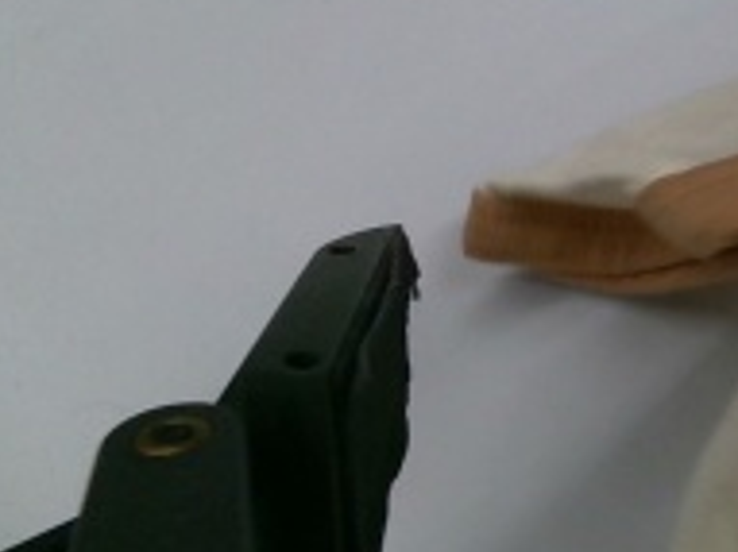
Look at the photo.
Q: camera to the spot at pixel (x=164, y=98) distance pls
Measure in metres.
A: approx. 0.193 metres
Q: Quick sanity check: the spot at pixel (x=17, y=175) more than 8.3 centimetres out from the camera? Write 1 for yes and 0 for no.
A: 1
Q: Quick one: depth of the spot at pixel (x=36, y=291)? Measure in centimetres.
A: approx. 18.4 centimetres
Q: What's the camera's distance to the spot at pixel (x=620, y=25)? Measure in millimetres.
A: approx. 163 millimetres
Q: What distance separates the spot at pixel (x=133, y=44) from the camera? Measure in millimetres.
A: approx. 202 millimetres
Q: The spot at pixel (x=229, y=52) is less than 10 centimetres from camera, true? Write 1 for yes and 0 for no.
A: 0
